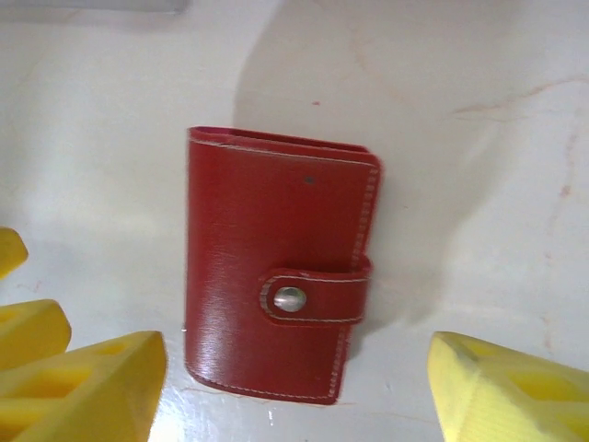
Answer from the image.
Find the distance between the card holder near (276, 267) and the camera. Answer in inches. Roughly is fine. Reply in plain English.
About 5 inches.

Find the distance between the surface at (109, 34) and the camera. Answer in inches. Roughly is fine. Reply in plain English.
About 6 inches.

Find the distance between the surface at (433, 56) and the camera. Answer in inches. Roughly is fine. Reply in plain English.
About 5 inches.

